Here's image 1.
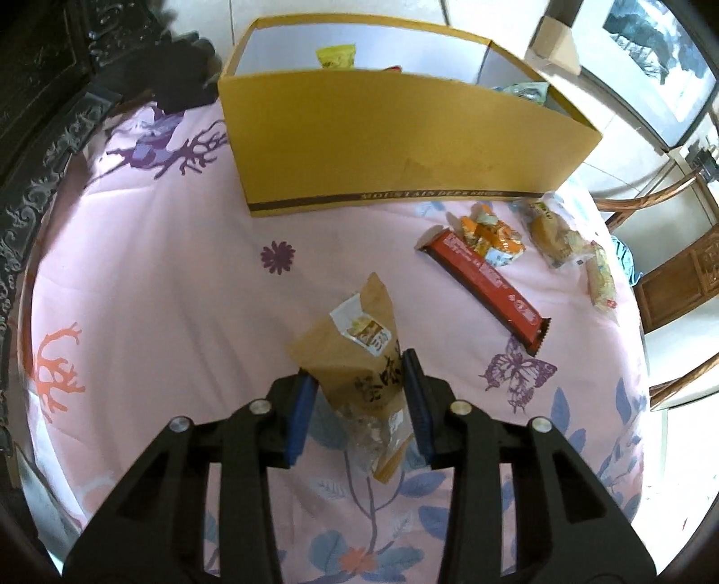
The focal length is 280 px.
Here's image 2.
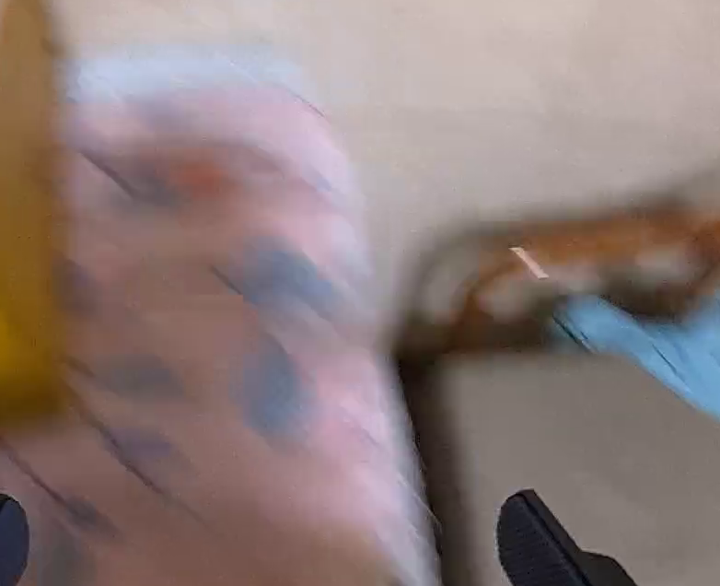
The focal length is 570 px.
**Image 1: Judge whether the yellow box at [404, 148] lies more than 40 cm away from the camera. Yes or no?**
no

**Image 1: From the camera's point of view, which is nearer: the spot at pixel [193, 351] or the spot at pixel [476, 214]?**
Should be the spot at pixel [193, 351].

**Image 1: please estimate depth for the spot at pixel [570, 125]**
That's 15.0 cm.

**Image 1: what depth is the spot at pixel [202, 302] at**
17.5 cm from the camera.

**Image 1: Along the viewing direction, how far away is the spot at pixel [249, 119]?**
Depth: 12.7 cm.

